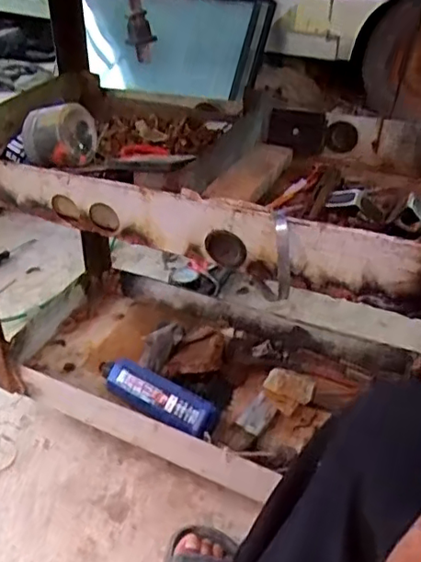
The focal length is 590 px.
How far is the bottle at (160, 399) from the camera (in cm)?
88.5
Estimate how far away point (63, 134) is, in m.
0.77
